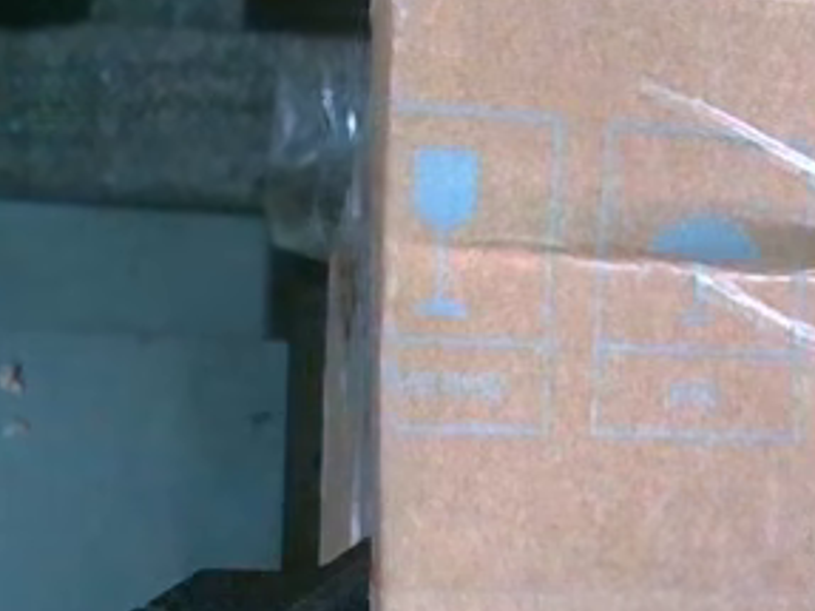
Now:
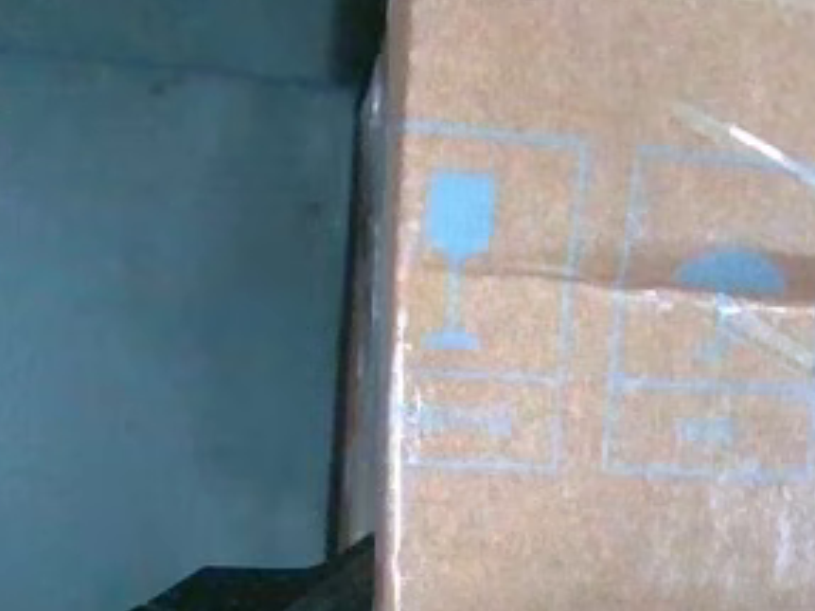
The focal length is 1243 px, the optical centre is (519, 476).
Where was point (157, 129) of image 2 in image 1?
[146, 369]
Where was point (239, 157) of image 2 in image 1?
[206, 385]
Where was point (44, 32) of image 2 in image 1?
[65, 312]
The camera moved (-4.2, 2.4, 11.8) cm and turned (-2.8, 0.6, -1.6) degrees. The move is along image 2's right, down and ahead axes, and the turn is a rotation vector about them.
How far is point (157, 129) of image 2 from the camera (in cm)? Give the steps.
In image 1: (146, 369)
Lens distortion: small
With the camera's turn undone = (146, 369) rotated by (2.8, -0.6, 1.6) degrees = (134, 296)
Disparity in y = 296 - 129 = 167 px
Pixels from centre = 296 - 476 = -180 px
Depth = (focal length * move down - pixels from centre * move ahead) / disparity = (1243 * 2.4 - (-180) * 11.8) / 167 = (2983.2 - (-2124)) / 167 = 5107.2 / 167 = 30.6 cm
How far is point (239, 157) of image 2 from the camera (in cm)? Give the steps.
In image 1: (206, 385)
Lens distortion: small
With the camera's turn undone = (206, 385) rotated by (2.8, -0.6, 1.6) degrees = (194, 314)
Disparity in y = 314 - 157 = 157 px
Pixels from centre = 314 - 476 = -162 px
Depth = (focal length * move down - pixels from centre * move ahead) / disparity = (1243 * 2.4 - (-162) * 11.8) / 157 = (2983.2 - (-1911.6)) / 157 = 4894.8 / 157 = 31.2 cm
